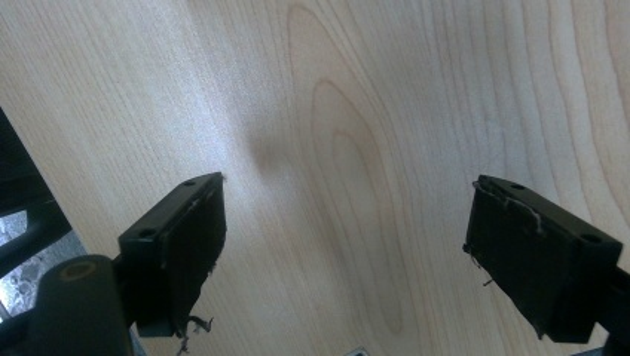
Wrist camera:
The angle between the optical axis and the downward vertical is 15°.
